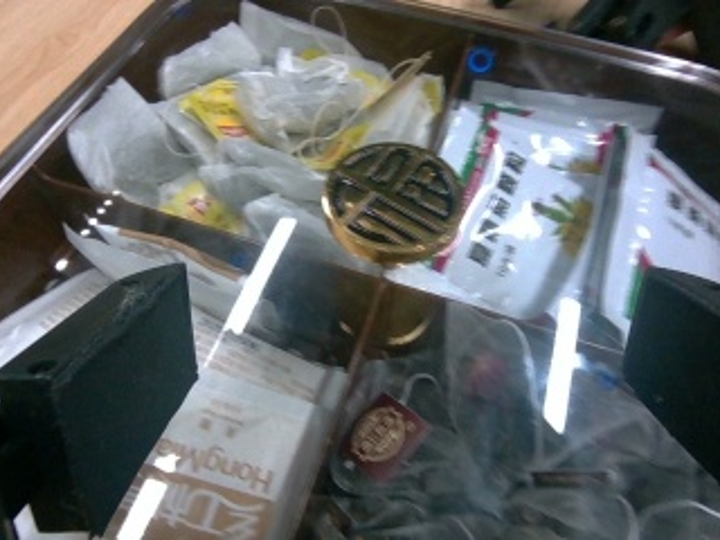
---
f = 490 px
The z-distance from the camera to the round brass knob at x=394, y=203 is 0.111 m.
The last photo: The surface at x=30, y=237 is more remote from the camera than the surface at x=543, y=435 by 0.038 m.
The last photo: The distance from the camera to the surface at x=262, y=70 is 0.229 m.
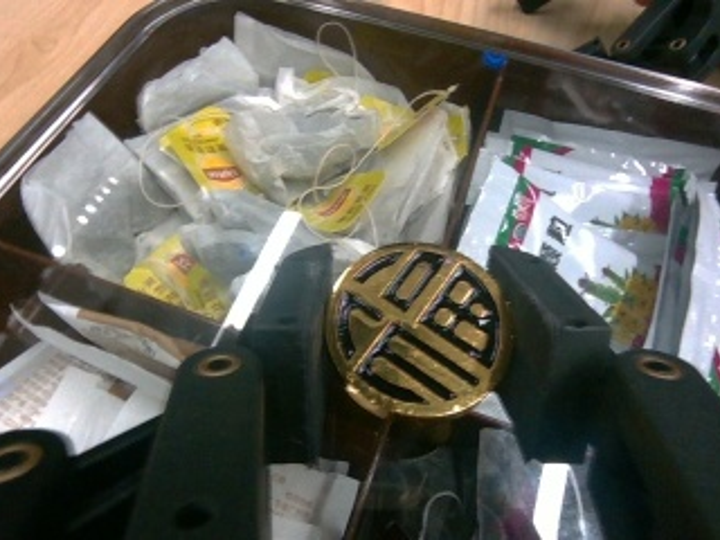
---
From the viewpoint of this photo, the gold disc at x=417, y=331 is 0.090 m away.
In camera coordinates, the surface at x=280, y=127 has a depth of 0.155 m.
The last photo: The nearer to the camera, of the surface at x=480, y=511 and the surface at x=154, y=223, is the surface at x=480, y=511.
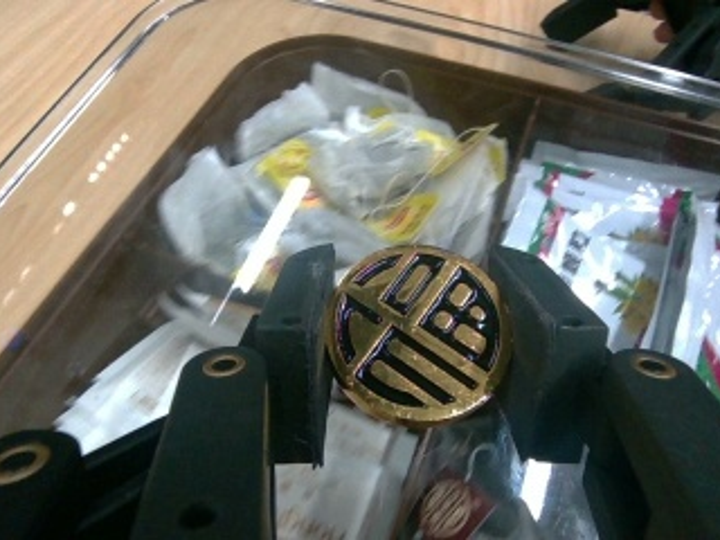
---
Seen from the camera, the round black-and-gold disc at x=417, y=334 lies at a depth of 0.094 m.
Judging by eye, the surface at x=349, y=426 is 0.167 m from the camera.
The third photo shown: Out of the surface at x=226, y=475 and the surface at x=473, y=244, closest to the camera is the surface at x=226, y=475.
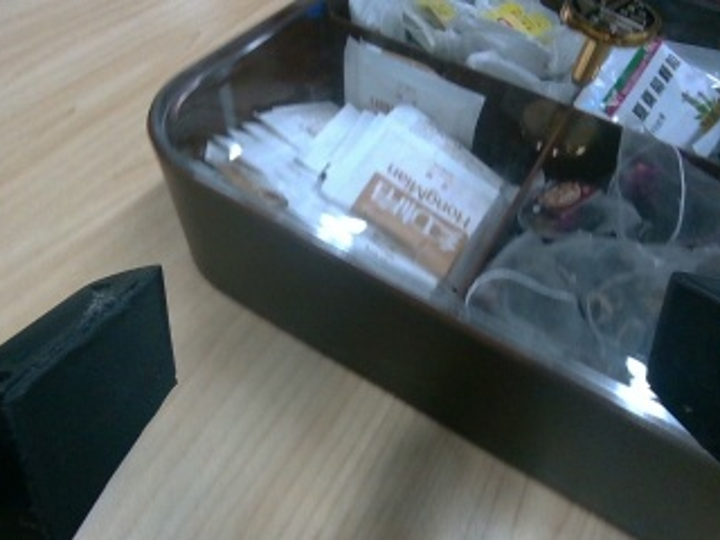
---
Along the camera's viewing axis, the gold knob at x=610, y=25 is 0.162 m out.
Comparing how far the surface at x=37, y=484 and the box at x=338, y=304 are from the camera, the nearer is the surface at x=37, y=484.
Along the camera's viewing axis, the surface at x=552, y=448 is 0.139 m out.
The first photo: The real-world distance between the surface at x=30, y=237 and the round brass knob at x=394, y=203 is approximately 0.134 m.
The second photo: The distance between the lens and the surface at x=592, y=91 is 0.169 m.
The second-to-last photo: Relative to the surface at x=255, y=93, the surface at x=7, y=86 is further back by 0.087 m.
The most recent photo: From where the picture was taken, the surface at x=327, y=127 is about 0.223 m away.
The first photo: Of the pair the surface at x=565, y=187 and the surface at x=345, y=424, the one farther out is the surface at x=565, y=187.
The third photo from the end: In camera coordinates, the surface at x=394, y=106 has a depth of 0.195 m.
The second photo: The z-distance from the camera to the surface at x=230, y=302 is 0.134 m.
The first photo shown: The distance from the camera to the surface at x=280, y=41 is 0.223 m.
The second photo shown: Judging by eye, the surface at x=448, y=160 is 0.162 m from the camera.
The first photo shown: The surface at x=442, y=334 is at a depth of 0.140 m.
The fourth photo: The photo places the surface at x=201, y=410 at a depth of 0.169 m.
